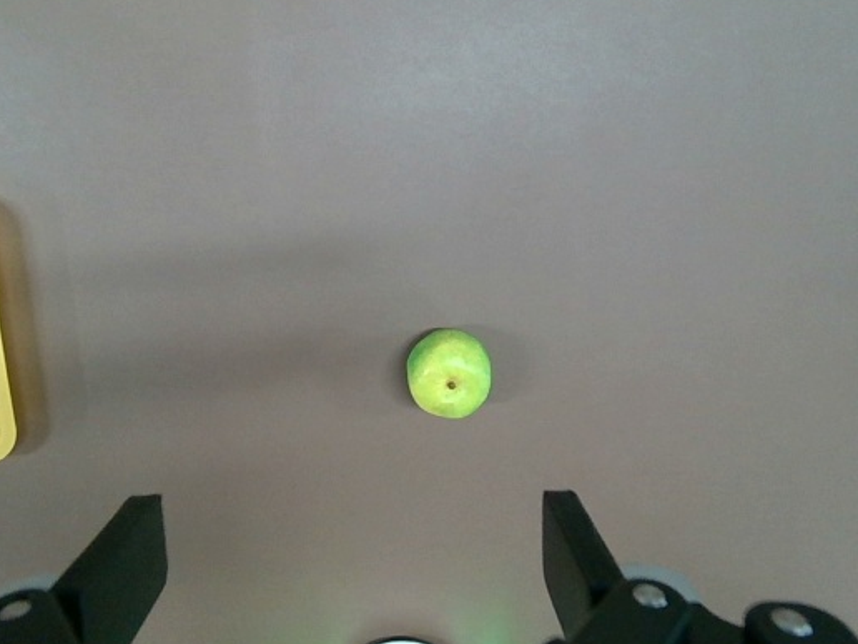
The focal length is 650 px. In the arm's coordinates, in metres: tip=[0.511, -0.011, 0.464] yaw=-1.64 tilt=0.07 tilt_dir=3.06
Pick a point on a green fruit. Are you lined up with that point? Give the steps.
Green fruit: pixel (449, 368)
Where the gripper would land: (380, 244)
Offset right in the picture ~ 0.061 m
Offset up in the picture ~ -0.106 m
Picture right, in the arm's axes = (cos(yaw), sin(yaw)) = (cos(-1.64), sin(-1.64)) = (-0.069, -0.998)
Picture up, in the arm's axes = (-sin(yaw), cos(yaw)) = (0.998, -0.069)
Move = offset right * picture right + offset up * picture up = 0.061 * (-0.069, -0.998) + (-0.106) * (0.998, -0.069) = (-0.110, -0.054) m
Goal = tip + move = (0.511, -0.011) + (-0.110, -0.054) = (0.401, -0.065) m
Distance to move = sqrt((-0.110)**2 + (-0.054)**2) = 0.123 m
Lined up (within 0.02 m)? 0.123 >= 0.02, so no
